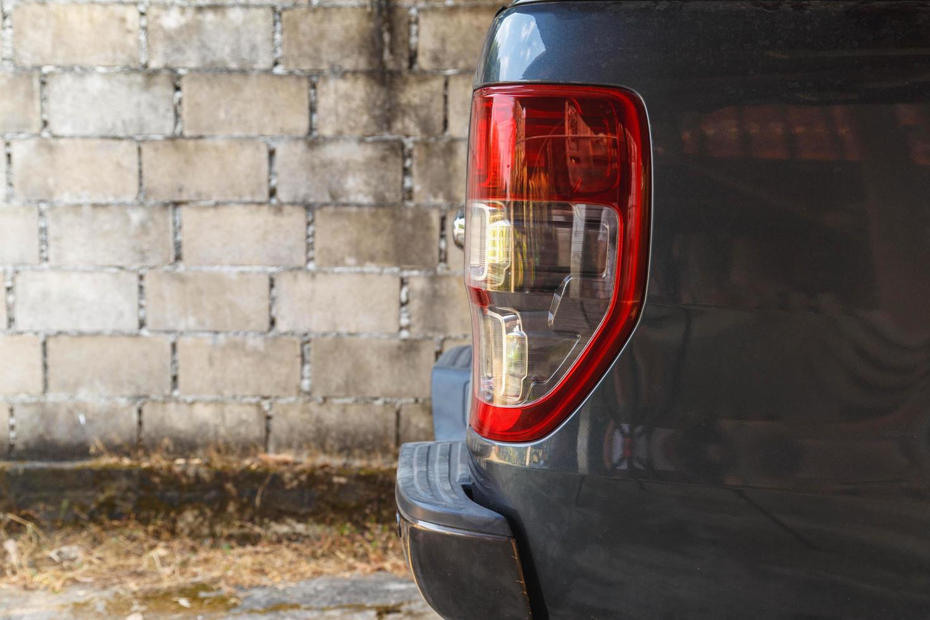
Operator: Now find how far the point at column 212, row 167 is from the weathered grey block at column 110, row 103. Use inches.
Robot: About 14.6 in apart.
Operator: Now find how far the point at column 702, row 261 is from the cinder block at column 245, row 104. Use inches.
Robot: About 75.1 in apart.
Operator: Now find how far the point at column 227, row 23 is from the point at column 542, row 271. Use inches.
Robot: About 71.7 in apart.
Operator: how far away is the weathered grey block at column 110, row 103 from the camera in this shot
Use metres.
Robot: I'd estimate 3.401 m.
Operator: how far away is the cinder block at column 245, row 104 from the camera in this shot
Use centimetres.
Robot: 339.6 cm or so.
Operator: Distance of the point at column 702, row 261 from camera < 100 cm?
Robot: No.
